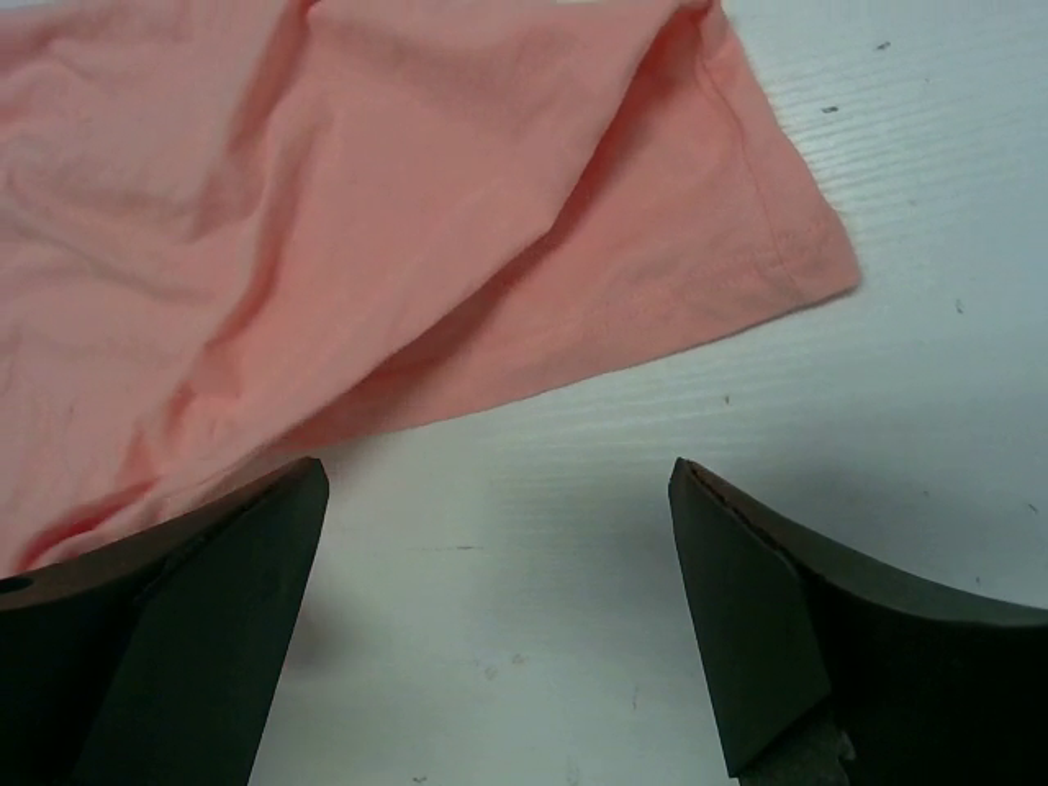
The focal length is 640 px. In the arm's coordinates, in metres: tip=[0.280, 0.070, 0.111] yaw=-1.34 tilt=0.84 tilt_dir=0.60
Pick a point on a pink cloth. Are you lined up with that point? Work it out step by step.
Pink cloth: at (300, 225)
Where the gripper would land if lowered straight down: (605, 418)
Gap right in the picture ≈ -0.135 m
Gap up in the picture ≈ 0.076 m
Picture right, in the arm's axes = (cos(yaw), sin(yaw)) = (cos(-1.34), sin(-1.34)) = (0.229, -0.973)
Picture up, in the arm's axes = (-sin(yaw), cos(yaw)) = (0.973, 0.229)
Move = gap right × picture right + gap up × picture up = -0.135 × (0.229, -0.973) + 0.076 × (0.973, 0.229) = (0.043, 0.149) m
Target = tip + move = (0.280, 0.070) + (0.043, 0.149) = (0.323, 0.219) m
Length of the move = √(0.043² + 0.149²) = 0.155 m
Lined up (within 0.02 m)? 0.155 ≥ 0.02, so no
